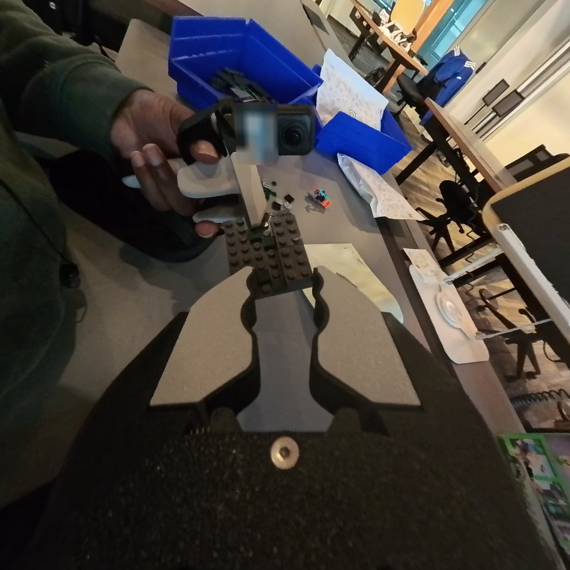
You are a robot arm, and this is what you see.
Query: Give the depth of the point at (249, 216) relative to the camera. Reply in plain English.
Result: About 15.9 centimeters from the camera.
Query: Please report the distance between the lens and the point at (368, 408). Reply in plain English.
Result: It's 6.2 centimeters away.
Query: Tell me which of the point at (365, 205) and the point at (524, 69) is more distant from the lens. Reply in plain English.
Result: It's the point at (524, 69).
Query: What's the camera's distance to the point at (370, 18)? Reply in plain English.
Result: The camera is 256.7 centimeters from the point at (370, 18).
Query: Depth reading at the point at (318, 185)? Reply in plain English.
Result: Depth: 54.2 centimeters.
